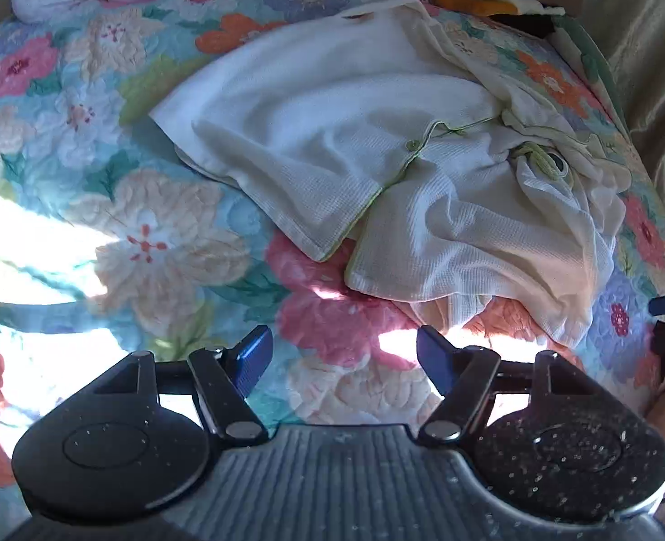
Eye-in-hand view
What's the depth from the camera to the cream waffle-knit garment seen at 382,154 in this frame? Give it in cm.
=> 31.7
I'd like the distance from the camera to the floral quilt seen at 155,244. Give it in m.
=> 0.248
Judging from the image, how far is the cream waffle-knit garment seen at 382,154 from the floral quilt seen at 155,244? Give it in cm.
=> 22.6
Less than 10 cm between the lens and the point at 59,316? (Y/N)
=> N
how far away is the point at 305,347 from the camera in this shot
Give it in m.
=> 0.236
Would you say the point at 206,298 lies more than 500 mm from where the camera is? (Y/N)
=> N
